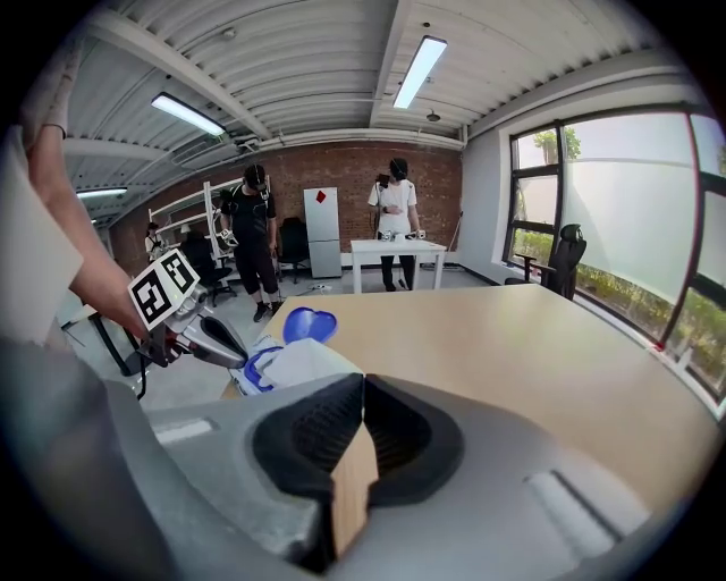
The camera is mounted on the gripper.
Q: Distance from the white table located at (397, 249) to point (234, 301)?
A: 2.49 metres
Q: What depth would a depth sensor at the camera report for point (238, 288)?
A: 2.71 metres
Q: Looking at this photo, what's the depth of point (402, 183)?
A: 1.64 metres
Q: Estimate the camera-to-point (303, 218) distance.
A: 3.10 metres
